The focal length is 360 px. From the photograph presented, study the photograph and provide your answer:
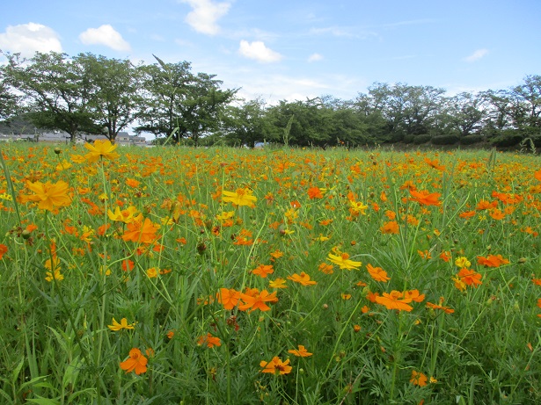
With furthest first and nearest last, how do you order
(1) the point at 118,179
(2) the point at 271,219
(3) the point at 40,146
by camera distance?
(3) the point at 40,146 → (1) the point at 118,179 → (2) the point at 271,219

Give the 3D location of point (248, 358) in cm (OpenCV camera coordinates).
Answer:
(-5, 38, 88)

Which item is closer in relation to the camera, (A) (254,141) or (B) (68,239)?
(B) (68,239)

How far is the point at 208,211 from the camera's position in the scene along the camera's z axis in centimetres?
184

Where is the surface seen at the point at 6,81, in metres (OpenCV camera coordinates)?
(-18.60, -8.55, 25.50)

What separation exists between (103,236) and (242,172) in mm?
1958

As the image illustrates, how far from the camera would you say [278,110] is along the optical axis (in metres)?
25.4

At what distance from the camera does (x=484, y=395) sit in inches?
33.3

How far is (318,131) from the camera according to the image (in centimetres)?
2609

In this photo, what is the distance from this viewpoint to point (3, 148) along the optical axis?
4672 millimetres

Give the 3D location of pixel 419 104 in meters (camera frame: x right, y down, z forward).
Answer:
(15.57, -10.23, 37.91)

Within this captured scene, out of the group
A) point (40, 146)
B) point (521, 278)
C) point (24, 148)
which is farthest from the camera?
point (40, 146)

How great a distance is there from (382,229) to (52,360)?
0.96 meters

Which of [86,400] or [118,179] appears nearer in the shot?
[86,400]

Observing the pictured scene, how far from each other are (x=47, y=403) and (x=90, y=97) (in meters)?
31.1

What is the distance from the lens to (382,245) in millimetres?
1179

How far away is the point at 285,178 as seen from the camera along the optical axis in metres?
2.39

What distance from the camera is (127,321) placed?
32.7 inches

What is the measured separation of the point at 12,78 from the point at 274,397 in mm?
31912

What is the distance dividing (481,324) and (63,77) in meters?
31.4

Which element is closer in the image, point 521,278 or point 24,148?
point 521,278

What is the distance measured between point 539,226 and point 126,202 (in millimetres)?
2007

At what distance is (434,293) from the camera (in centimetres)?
107
